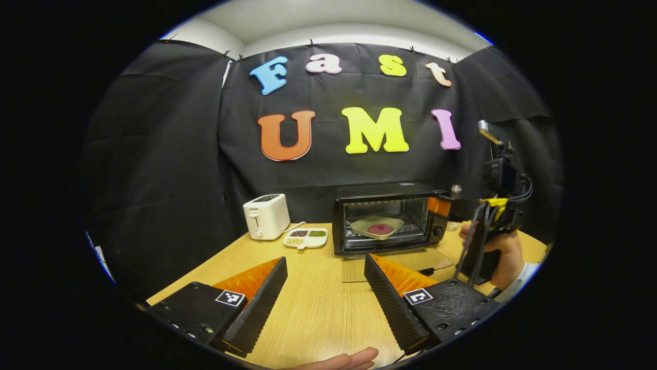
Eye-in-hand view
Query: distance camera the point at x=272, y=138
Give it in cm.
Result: Roughly 75.9 centimeters
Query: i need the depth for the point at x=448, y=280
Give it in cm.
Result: Roughly 6.4 centimeters
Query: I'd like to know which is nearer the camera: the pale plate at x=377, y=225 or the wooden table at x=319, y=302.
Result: The wooden table
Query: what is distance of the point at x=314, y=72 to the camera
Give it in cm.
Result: Roughly 71.7 centimeters
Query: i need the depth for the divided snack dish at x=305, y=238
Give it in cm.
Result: Roughly 52.1 centimeters
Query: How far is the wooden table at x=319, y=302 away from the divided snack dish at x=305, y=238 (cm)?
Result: Roughly 29.2 centimeters
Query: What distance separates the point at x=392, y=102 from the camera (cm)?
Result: Roughly 72.9 centimeters
